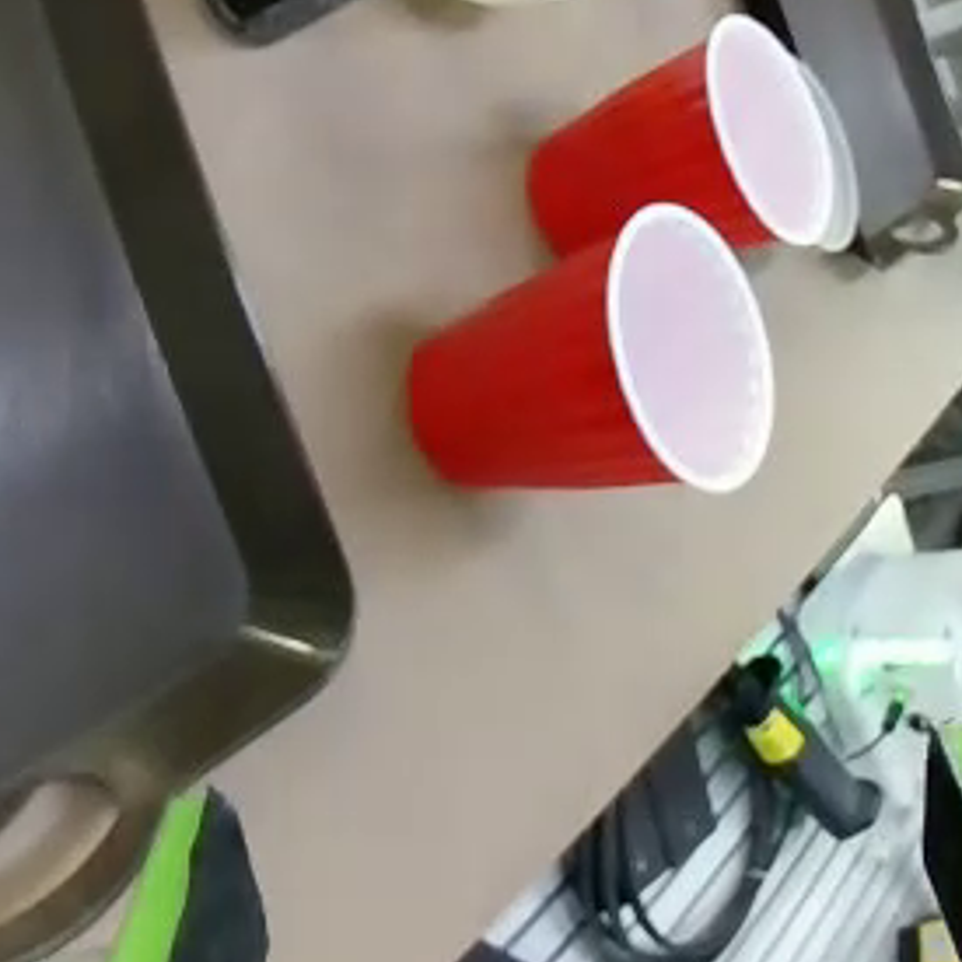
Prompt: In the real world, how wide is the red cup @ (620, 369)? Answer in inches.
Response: Approx. 3.2 inches

